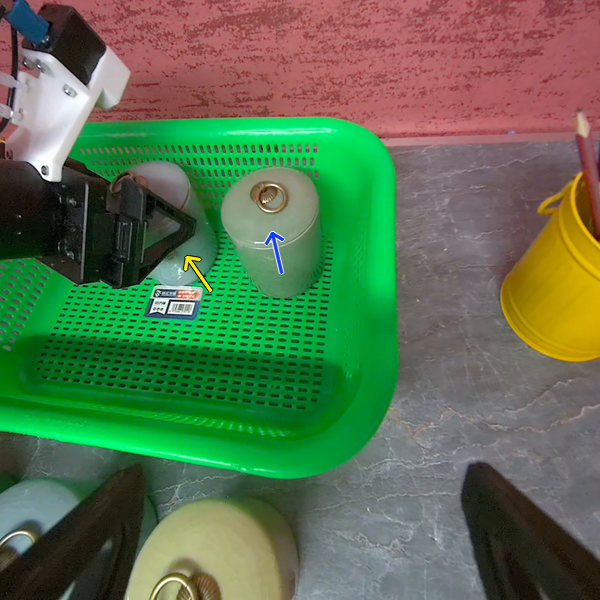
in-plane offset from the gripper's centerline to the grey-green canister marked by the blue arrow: 20 mm to the left, 12 mm up
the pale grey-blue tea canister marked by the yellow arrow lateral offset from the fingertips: 104 mm to the left
